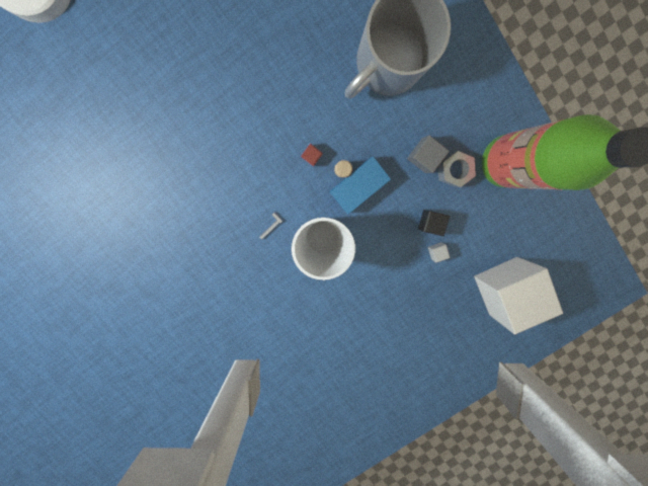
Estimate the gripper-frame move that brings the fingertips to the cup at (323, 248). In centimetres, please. left 2.5 centimetres, up 0.0 centimetres and forward 30.1 centimetres
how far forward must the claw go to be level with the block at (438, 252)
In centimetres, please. about 28.9 centimetres
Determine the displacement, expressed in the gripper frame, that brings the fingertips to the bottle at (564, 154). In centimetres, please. right 19.0 centimetres, up 11.1 centimetres and forward 17.1 centimetres
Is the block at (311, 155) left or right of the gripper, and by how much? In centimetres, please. left 4.0 centimetres
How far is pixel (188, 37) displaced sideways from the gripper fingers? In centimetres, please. left 18.7 centimetres
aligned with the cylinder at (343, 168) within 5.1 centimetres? no
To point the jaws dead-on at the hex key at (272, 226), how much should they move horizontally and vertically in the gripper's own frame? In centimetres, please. left 9.2 centimetres and up 3.1 centimetres
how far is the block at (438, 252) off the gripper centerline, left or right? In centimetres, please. right 12.6 centimetres
